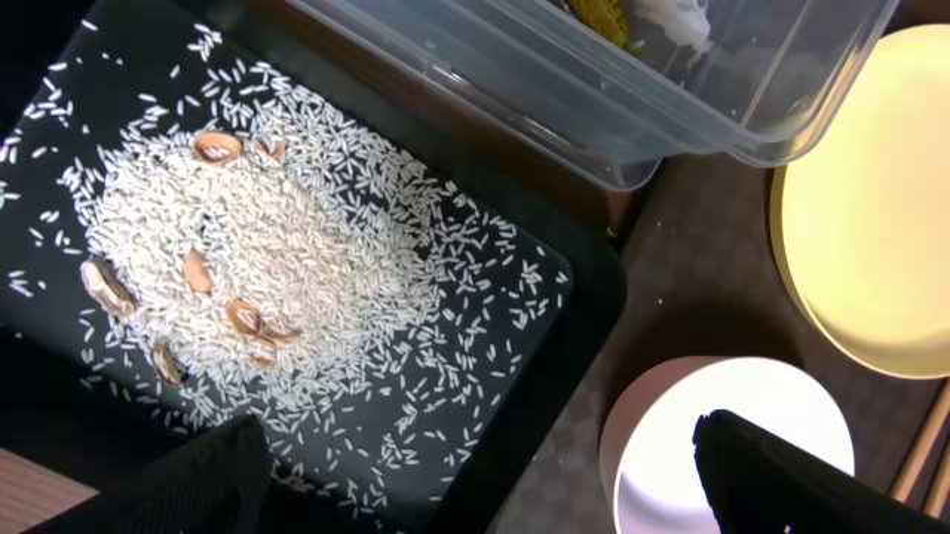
how far do my fingers have to go to hit the black tray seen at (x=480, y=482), each way
I'd say 0 centimetres right, 13 centimetres down and 10 centimetres forward.
